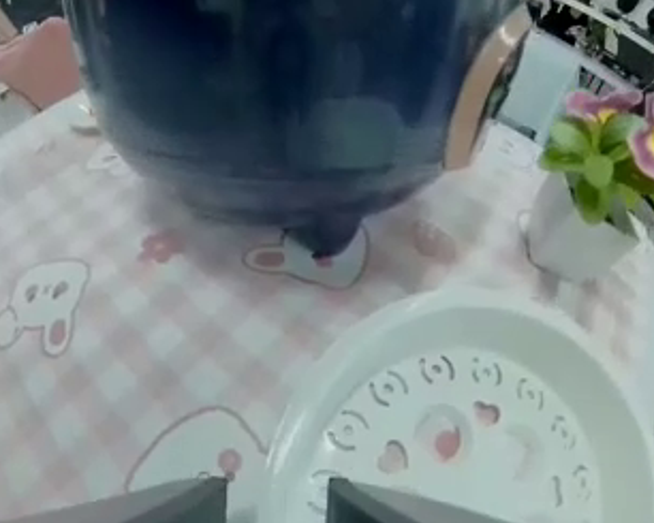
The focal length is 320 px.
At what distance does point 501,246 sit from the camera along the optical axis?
10.58 inches

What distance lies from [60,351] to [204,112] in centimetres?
17.6

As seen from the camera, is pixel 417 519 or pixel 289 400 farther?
pixel 289 400

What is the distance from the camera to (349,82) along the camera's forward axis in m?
0.134

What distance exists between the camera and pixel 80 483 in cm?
11.9

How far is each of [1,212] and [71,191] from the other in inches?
3.56

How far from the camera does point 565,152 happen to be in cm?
19.3

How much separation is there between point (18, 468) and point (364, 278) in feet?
0.860

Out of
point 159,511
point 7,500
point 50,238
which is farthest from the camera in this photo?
point 50,238

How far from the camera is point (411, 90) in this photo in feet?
0.476

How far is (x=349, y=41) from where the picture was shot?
0.122 metres

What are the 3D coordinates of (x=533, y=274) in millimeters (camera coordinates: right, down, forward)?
(174, 5, 255)

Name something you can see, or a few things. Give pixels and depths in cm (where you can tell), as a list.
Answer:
- small flower pot (593, 201)
- tray (477, 425): 16.5 cm

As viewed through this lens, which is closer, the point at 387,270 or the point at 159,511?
the point at 159,511

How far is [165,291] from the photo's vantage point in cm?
20.4

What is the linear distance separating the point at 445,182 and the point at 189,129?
0.805 ft

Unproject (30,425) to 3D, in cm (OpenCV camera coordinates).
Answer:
(-18.2, 9.5, 13.2)

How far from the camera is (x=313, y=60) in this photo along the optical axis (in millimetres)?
125
